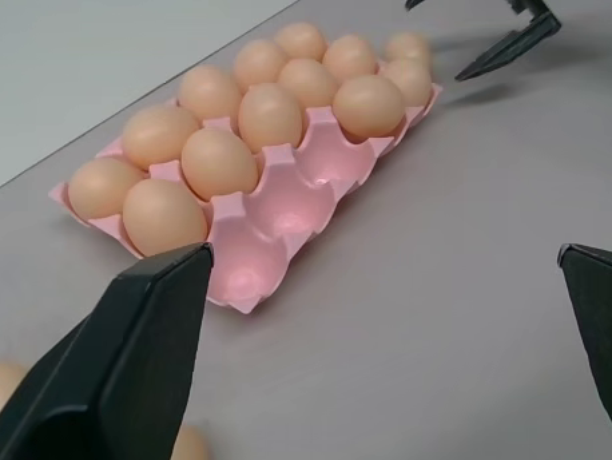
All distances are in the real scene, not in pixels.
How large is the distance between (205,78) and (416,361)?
8.17 inches

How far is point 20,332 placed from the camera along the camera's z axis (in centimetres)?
26.0

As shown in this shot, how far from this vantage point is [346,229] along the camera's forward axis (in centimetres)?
31.0

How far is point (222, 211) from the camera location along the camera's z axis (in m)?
0.271

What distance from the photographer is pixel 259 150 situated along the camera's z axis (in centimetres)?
30.8

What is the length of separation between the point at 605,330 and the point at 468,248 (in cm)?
21.7

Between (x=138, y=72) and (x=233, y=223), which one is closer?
(x=233, y=223)

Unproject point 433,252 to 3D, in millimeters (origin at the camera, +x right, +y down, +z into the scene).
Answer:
(73, 13, 297)

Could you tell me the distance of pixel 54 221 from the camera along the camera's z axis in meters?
0.310

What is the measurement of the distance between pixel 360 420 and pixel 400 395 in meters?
0.022

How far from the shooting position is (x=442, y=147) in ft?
1.178

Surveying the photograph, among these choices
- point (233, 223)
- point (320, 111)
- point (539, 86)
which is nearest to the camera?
point (233, 223)

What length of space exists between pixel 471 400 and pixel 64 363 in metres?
0.208

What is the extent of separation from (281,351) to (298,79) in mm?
171

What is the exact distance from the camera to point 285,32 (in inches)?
14.82

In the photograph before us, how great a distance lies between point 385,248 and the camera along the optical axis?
300 mm

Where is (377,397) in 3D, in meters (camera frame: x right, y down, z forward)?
(0.033, 0.076, 0.236)

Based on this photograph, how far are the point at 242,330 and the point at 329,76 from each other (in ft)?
0.569

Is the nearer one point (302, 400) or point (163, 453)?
point (163, 453)

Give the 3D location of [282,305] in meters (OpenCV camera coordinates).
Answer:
(-0.012, 0.039, 0.273)

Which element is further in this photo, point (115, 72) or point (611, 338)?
point (115, 72)

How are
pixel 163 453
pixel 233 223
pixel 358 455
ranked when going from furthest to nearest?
pixel 233 223
pixel 358 455
pixel 163 453

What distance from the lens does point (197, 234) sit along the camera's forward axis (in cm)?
26.6
